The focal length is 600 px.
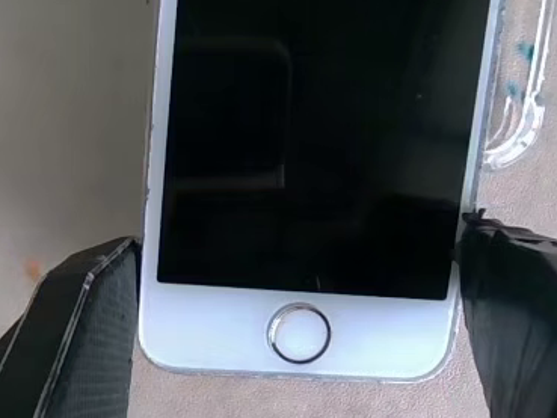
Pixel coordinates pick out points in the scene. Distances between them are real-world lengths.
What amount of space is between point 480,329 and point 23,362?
0.225 feet

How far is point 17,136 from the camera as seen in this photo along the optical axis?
104 millimetres

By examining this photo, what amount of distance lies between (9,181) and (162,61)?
0.125 ft

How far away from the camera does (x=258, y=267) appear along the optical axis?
9.7cm

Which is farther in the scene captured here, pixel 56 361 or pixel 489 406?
pixel 489 406

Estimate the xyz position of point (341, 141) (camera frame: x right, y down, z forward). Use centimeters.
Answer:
(1.0, -1.1, 9.6)

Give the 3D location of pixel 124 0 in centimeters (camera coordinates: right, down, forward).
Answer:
(-2.7, -3.7, 10.4)

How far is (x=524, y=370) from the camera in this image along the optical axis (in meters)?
0.080

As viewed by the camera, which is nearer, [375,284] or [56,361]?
[56,361]

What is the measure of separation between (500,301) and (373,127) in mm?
32

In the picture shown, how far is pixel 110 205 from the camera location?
0.109 meters

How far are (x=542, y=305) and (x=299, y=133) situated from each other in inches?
1.68

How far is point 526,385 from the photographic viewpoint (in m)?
0.080

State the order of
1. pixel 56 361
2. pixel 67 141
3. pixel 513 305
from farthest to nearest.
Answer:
pixel 67 141 → pixel 513 305 → pixel 56 361

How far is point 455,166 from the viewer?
0.098 m

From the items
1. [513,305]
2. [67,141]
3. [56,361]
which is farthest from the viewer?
[67,141]

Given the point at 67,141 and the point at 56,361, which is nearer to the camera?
the point at 56,361

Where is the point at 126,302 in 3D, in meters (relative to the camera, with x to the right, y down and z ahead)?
(-0.024, 0.015, 0.093)

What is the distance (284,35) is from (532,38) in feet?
0.174

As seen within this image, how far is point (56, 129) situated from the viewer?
105mm

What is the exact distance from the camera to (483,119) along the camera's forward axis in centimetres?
9.8

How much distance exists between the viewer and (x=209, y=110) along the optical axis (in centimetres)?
9.3

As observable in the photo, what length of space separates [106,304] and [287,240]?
0.031 meters
